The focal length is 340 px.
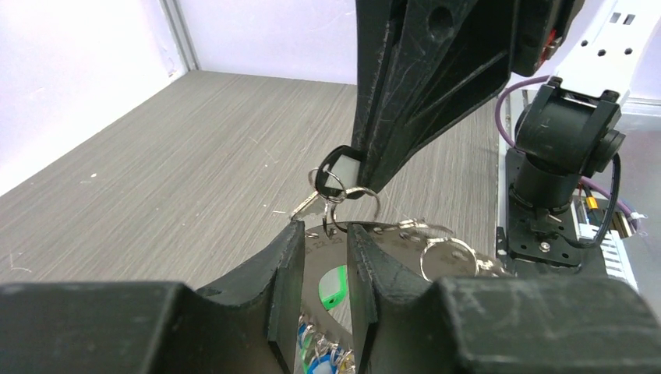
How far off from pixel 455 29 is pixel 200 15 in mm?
820

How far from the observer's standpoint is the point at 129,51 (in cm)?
70.3

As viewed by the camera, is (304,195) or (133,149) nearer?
(304,195)

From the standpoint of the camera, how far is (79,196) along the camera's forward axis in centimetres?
50.1

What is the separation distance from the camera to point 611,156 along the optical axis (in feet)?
1.03

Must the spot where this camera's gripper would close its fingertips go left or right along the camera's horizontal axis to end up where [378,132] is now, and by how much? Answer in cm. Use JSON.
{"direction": "right", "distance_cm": 2.2}

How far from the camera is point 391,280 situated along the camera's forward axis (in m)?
0.08

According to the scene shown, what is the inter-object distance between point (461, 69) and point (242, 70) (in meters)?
0.78

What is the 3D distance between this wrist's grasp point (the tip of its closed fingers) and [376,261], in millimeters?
55

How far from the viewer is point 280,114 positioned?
63.8cm

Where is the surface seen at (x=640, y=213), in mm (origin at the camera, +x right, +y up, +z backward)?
(373, -29, -401)

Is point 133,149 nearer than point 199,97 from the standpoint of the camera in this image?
Yes

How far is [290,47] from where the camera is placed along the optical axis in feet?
2.42

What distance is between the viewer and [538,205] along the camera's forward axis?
1.301 feet

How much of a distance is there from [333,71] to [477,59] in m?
0.64

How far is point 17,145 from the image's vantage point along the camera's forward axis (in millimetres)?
547

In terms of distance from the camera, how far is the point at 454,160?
49.9 cm

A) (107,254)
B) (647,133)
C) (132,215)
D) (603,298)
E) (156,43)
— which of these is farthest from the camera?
(156,43)

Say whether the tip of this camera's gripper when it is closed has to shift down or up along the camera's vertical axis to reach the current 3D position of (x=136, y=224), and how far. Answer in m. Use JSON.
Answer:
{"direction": "down", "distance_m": 0.029}

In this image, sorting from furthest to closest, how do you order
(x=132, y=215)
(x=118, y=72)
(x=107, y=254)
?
1. (x=118, y=72)
2. (x=132, y=215)
3. (x=107, y=254)

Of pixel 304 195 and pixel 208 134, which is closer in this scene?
pixel 304 195

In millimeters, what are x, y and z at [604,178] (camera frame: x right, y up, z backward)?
(372, 14, -451)

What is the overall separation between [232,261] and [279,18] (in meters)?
0.54

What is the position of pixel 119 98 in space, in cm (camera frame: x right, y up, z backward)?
(-44.0, 19.0, -69.7)

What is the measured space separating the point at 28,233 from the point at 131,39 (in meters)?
0.45

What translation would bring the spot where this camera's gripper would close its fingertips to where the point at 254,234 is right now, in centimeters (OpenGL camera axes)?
(-9.2, -3.9, -27.1)

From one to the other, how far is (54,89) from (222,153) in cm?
32.7
